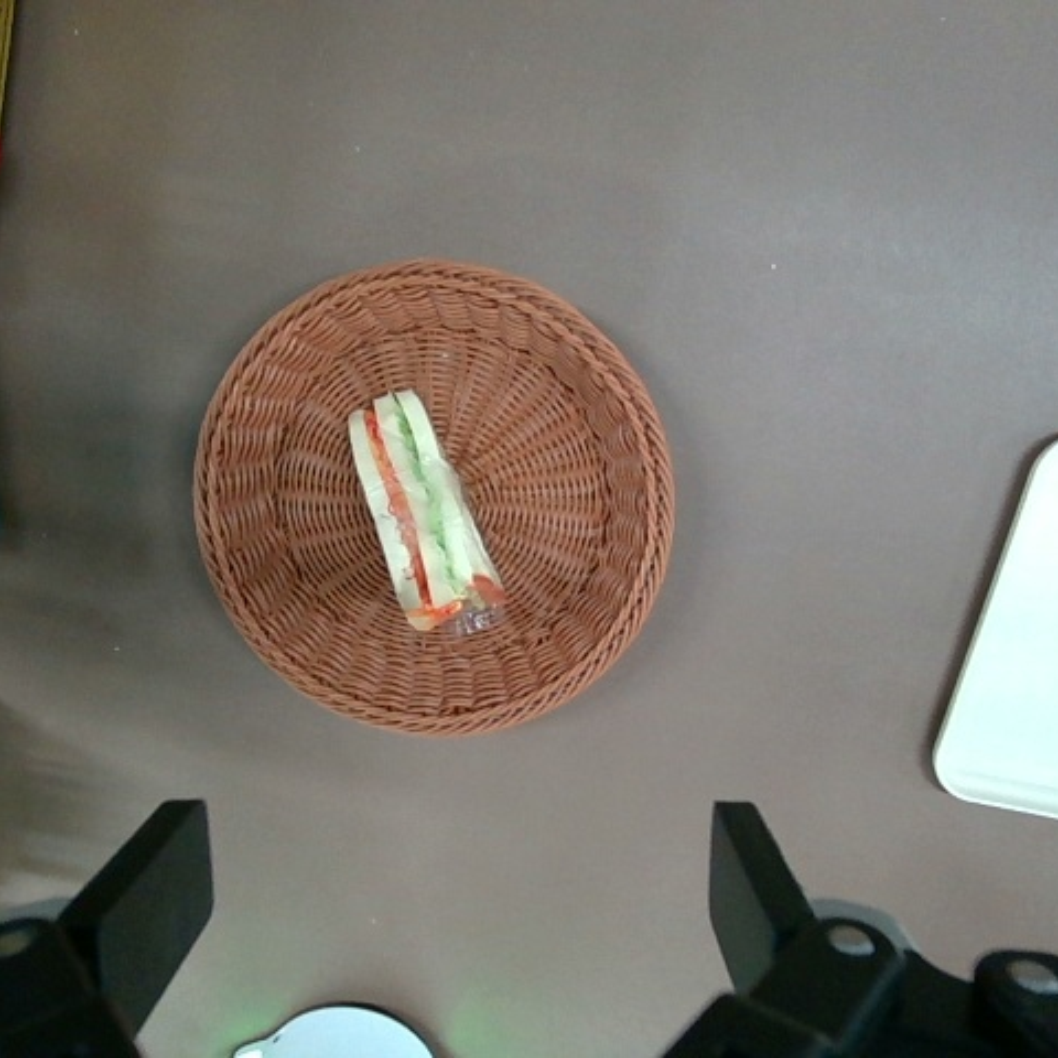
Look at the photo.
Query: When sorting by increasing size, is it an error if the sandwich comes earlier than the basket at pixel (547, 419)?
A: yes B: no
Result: B
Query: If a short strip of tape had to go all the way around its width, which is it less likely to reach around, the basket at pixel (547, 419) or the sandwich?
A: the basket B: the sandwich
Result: A
